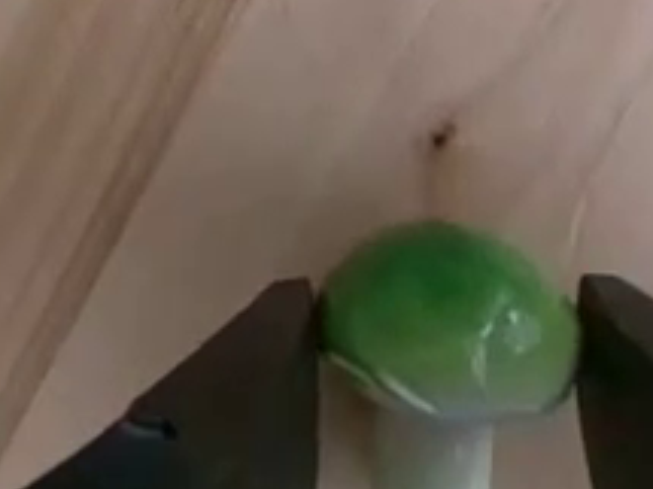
- Find the distance between the surface at x=451, y=238 and the camera. A rough figure will do.
- Somewhere near 0.11 metres.
- Give me the depth of the surface at x=31, y=156. A rough figure will do.
- Maybe 0.13 metres.
- In three-dimensional space, how far apart are the surface at x=287, y=378 and the surface at x=551, y=475? A rough figure will do.
- About 0.05 metres apart.
- Say the depth of the surface at x=539, y=466. A rough figure will do.
- It's about 0.12 metres away.
- Depth to the surface at x=499, y=393, please. A rough figure will do.
- Estimated at 0.11 metres.
- Distance, the surface at x=451, y=238 to the surface at x=447, y=95? A rough figure will do.
- I'd say 0.02 metres.
- Given the surface at x=287, y=378 and the surface at x=551, y=475, return the one farther from the camera.
- That would be the surface at x=551, y=475.
